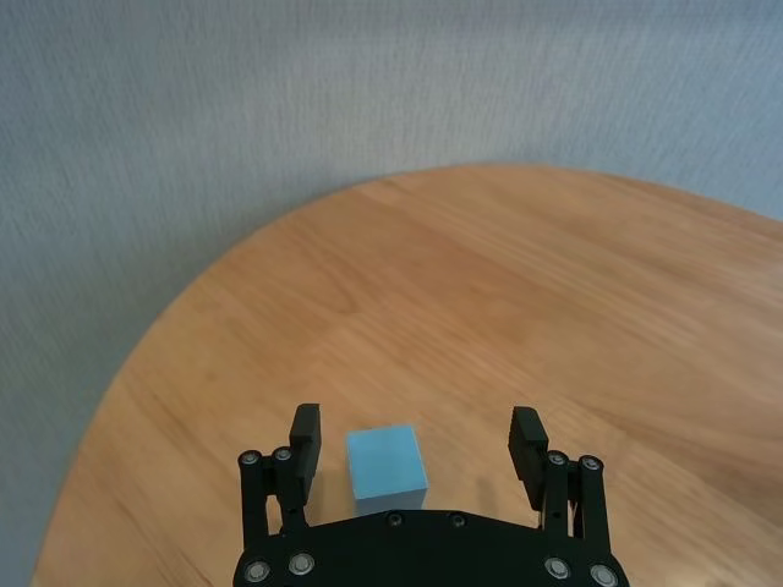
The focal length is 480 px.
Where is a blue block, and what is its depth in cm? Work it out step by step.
Pixel: (384, 457)
Opposite edges: (351, 474), (423, 465)
Span in pixels = √((423 − 351)² + (474 − 465)²) = 73 px
True span ≈ 3.0 cm
Depth = focal length × true span ÷ span in pixels = 480 × 3.0 ÷ 73 = 19.7 cm
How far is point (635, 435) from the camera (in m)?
0.252
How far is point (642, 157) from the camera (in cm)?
55.0
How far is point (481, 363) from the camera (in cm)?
28.3
